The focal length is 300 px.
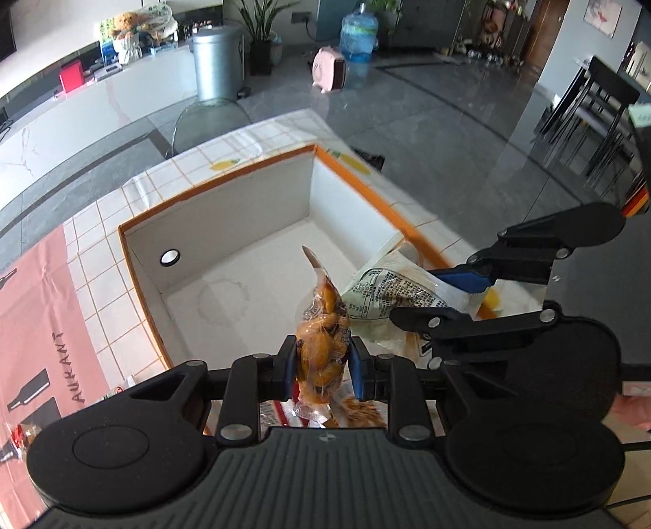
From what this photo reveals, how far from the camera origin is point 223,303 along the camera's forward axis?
0.30 metres

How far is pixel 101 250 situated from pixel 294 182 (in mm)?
268

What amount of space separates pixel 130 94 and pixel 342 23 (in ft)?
5.17

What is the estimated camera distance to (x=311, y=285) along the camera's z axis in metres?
0.33

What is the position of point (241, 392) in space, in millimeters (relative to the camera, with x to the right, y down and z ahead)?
(-24, 33, 77)

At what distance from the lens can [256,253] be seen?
0.34 metres

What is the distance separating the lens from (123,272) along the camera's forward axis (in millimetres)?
305

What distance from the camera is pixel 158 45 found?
1084 millimetres

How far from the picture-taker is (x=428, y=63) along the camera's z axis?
2205 millimetres

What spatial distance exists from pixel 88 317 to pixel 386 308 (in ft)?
1.06

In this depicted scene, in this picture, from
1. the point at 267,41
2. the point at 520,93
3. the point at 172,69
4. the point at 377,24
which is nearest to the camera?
the point at 172,69

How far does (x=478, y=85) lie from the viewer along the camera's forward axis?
211.2cm

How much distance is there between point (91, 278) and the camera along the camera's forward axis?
0.29 metres

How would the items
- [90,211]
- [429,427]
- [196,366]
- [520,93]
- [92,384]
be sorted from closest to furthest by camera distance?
[429,427] → [196,366] → [92,384] → [90,211] → [520,93]

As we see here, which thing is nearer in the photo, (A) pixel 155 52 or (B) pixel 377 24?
(A) pixel 155 52

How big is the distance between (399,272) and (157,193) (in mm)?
363

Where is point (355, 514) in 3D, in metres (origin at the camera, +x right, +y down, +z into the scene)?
(0.005, 0.040, 0.038)

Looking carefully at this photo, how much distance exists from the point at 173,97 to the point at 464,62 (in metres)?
3.13

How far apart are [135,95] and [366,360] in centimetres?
168.1

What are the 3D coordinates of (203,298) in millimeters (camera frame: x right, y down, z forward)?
(-129, 27, 300)

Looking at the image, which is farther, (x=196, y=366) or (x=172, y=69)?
(x=172, y=69)

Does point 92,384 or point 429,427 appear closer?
point 429,427

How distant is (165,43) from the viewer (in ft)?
3.61
